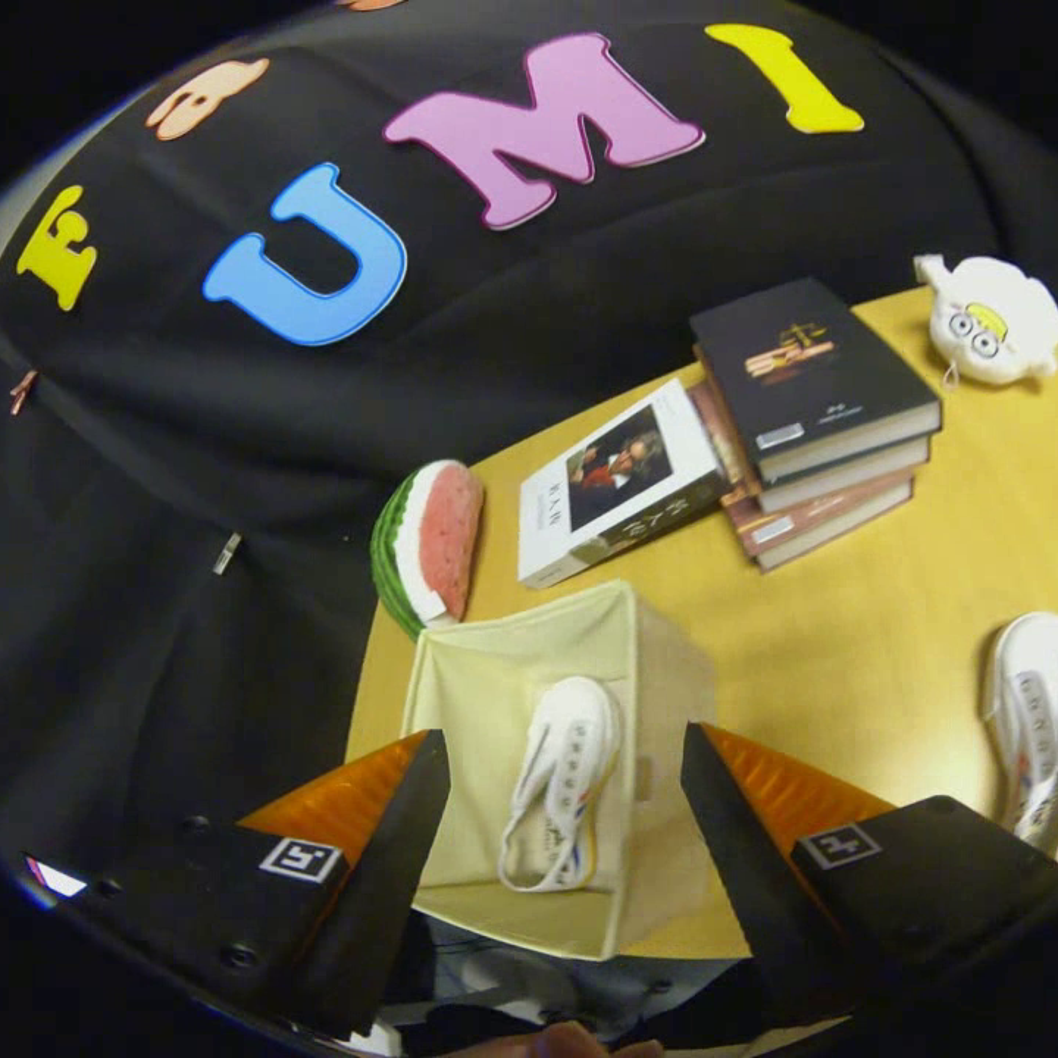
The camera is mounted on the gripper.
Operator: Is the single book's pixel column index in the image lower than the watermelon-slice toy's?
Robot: No.
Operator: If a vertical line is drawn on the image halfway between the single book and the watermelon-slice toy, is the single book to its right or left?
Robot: Right.
